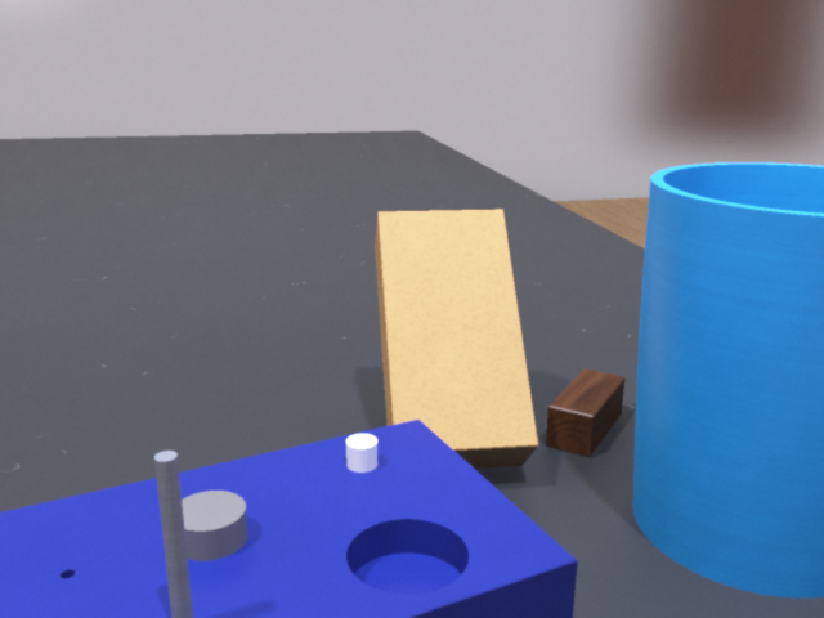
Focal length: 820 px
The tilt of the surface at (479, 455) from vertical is 45 deg.
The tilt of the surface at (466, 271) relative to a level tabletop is 45 deg.
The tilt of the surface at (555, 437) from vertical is 0 deg.
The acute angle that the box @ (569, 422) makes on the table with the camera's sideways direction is 60 deg.
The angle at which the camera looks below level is 19 deg.
